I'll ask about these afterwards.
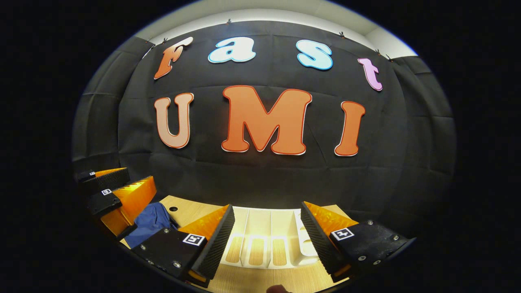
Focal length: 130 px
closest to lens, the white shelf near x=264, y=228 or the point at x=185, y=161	The white shelf near x=264, y=228.
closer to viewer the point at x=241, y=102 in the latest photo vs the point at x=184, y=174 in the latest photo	The point at x=241, y=102 in the latest photo.
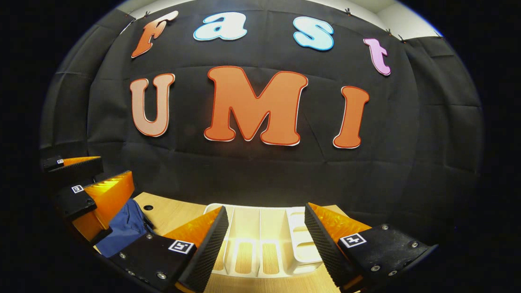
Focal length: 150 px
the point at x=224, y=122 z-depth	558 mm.
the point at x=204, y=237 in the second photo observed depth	90 mm.
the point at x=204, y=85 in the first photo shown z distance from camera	503 mm.
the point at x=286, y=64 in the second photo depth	518 mm.
